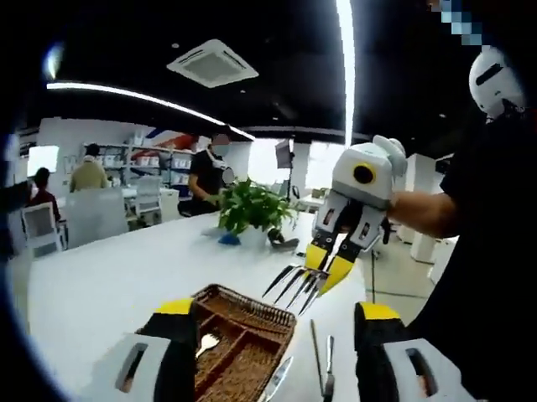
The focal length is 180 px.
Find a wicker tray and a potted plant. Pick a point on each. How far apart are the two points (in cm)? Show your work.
Wicker tray: pixel (260, 342), depth ≈ 30.7 cm
Potted plant: pixel (252, 209), depth ≈ 73.7 cm
Difference in the image plane ≈ 30.8 cm
Depth difference = 73.7 − 30.7 = 43.0 cm
Distance = √(difference in the image plane² + depth difference²) = √(30.8² + 43.0²) = 52.9 cm
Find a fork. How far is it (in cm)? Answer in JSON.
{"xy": [210, 341], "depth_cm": 29.2}
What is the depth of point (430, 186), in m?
3.286
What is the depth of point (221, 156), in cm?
155.8
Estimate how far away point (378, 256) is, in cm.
275.2
